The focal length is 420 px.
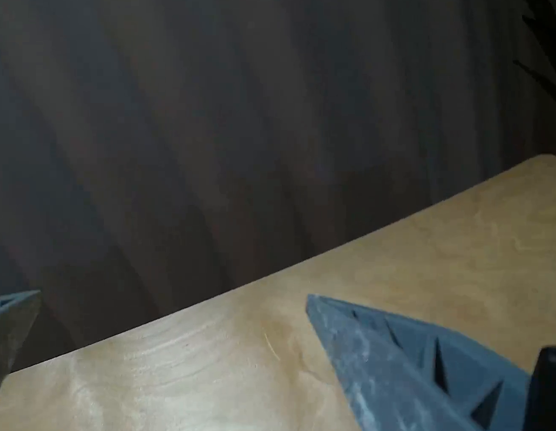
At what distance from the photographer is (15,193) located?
2.655ft

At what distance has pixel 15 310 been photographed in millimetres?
89

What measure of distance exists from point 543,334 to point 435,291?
86 millimetres

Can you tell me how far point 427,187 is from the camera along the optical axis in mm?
1106

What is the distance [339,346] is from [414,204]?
107.6 cm

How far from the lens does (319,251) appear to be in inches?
44.06

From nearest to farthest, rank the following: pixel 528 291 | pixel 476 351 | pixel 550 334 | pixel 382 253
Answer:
1. pixel 476 351
2. pixel 550 334
3. pixel 528 291
4. pixel 382 253

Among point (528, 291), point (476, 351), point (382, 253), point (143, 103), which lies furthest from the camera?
point (143, 103)

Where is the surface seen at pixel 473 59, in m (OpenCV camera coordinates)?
(0.451, -0.344, 0.955)

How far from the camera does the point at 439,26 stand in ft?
2.924

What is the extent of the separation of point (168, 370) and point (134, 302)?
0.760 meters

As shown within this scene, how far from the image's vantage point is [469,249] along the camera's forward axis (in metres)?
0.381

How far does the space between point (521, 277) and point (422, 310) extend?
0.083m

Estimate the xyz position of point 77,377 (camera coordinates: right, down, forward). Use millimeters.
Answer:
(-183, 159, 365)

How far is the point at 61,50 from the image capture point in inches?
27.42

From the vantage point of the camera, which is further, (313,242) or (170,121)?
(313,242)

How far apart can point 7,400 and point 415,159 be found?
3.182 feet

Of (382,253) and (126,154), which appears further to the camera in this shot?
(126,154)

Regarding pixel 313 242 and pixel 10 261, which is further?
pixel 313 242

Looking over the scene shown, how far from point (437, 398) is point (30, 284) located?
1080mm

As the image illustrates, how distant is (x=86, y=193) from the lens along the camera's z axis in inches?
33.80

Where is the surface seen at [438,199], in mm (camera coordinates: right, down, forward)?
(417, -39, 1137)

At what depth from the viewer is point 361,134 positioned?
0.971 meters
